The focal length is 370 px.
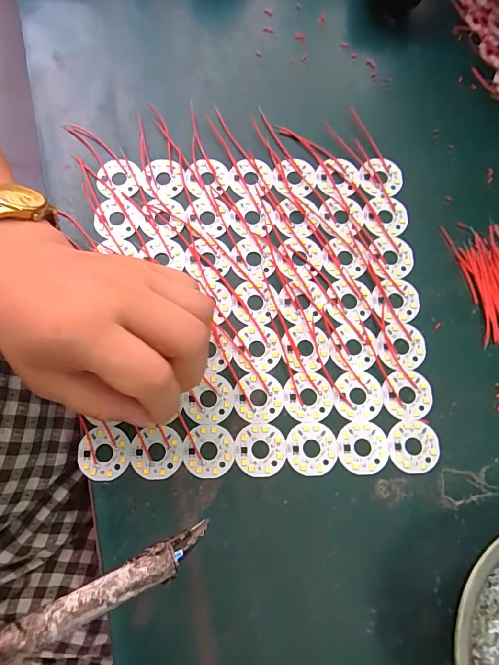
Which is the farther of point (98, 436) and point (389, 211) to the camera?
point (389, 211)

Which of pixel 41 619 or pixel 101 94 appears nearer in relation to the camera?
pixel 41 619

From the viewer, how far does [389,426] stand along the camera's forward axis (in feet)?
0.745

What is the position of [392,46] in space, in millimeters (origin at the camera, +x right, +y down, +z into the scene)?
(112, -225, 306)

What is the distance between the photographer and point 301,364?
0.234m

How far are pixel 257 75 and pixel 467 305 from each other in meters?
0.225

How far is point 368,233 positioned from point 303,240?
4.5cm

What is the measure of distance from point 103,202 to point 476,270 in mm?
257

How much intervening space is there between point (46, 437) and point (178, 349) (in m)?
0.201

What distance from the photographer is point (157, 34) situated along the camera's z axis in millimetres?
293

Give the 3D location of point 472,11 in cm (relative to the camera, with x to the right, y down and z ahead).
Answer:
(17.7, -25.5, 31.2)

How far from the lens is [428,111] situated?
0.281 meters

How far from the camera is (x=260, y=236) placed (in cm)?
25.4

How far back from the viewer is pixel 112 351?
5.95 inches

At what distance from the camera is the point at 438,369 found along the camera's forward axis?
23.9 cm

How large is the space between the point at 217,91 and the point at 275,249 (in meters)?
0.137

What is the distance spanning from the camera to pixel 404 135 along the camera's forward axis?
0.275m

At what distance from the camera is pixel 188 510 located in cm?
20.8

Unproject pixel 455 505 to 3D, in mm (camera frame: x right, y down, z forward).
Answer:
(121, 102, 218)

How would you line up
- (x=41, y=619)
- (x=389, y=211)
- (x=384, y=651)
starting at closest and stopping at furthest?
1. (x=41, y=619)
2. (x=384, y=651)
3. (x=389, y=211)

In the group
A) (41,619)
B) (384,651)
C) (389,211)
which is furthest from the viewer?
(389,211)

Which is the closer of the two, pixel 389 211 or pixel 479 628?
pixel 479 628

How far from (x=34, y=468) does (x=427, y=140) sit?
39.2 centimetres
